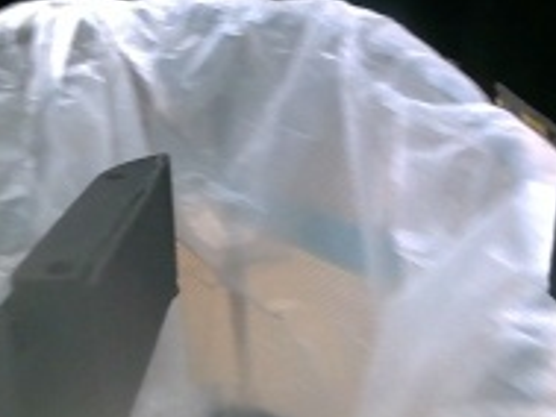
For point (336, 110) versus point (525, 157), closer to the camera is point (525, 157).
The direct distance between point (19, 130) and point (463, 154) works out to 17.5cm.
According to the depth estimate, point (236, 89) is 26.6cm from the camera.
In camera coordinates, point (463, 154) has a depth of 18.6cm.
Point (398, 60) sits 22.0cm from the camera.
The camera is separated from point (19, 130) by 25.9cm.
